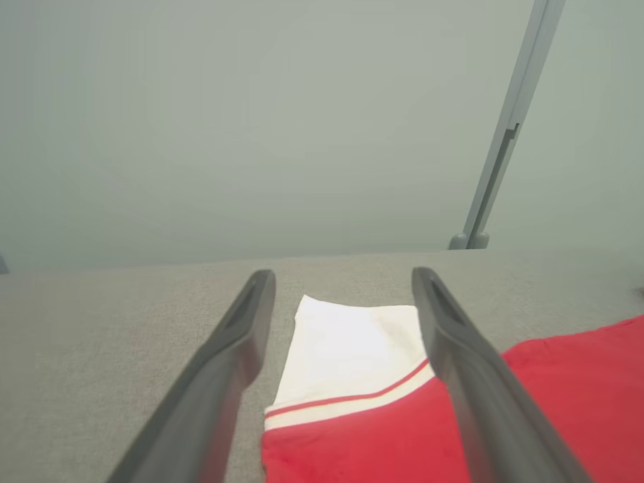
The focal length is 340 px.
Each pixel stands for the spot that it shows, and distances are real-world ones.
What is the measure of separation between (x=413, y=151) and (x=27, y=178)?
2.197ft

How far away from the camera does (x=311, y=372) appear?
0.814 feet

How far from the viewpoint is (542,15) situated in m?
0.610

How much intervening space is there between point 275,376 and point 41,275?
0.274m

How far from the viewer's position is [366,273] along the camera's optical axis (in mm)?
394

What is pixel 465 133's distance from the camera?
693mm

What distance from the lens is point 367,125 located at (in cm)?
64.5

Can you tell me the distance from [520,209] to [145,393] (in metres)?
0.875

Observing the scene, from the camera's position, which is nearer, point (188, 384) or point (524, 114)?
point (188, 384)

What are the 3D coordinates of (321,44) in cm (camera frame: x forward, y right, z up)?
(56.6, 0.0, 31.9)

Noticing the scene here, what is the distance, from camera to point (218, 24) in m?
0.525

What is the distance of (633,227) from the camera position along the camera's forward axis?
0.958 m

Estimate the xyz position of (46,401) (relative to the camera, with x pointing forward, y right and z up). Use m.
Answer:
(0.224, -0.176, -0.102)

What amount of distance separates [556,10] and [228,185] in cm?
69.3

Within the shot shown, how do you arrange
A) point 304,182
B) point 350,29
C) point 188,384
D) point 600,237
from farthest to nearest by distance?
point 600,237, point 304,182, point 350,29, point 188,384

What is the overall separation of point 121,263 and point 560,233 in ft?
3.502

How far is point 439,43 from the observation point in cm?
60.0

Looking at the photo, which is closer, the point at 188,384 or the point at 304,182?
the point at 188,384

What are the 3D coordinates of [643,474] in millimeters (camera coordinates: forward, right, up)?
(189, 205, -149)

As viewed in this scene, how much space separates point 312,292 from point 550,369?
0.729ft

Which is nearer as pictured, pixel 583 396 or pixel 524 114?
pixel 583 396

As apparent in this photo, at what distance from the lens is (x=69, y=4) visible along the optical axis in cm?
47.9

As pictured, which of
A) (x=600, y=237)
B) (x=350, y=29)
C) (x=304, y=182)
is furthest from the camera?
(x=600, y=237)
